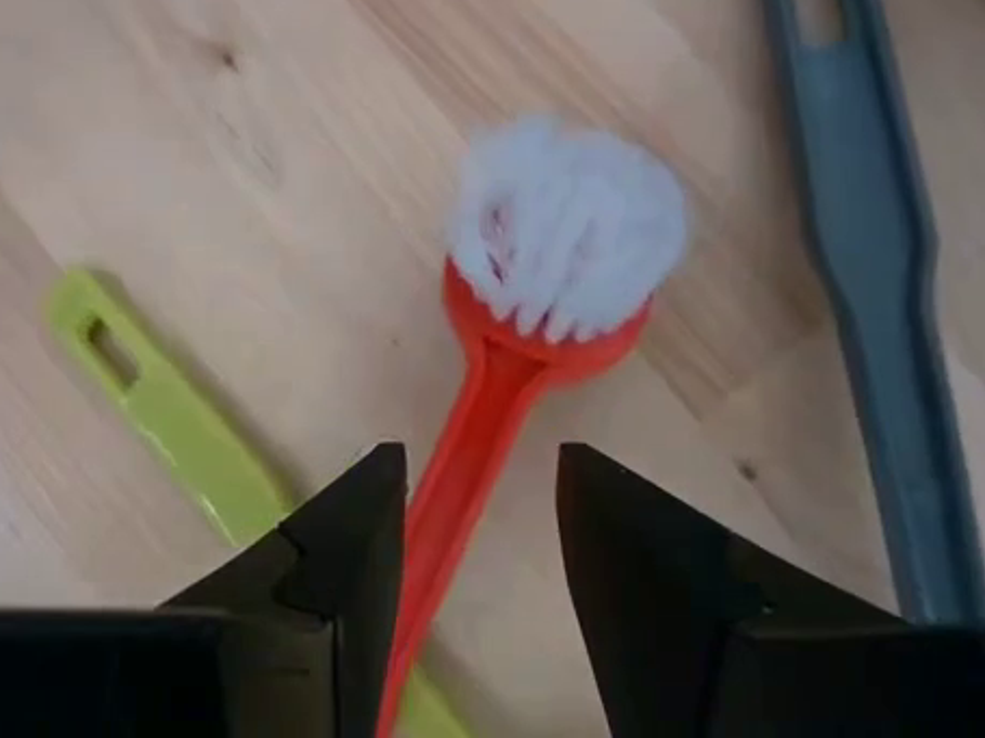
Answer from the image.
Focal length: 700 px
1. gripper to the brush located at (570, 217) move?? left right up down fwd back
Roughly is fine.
Right: 17 mm / up: 35 mm / forward: 32 mm
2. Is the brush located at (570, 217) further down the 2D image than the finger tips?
No
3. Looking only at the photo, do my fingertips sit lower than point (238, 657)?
No
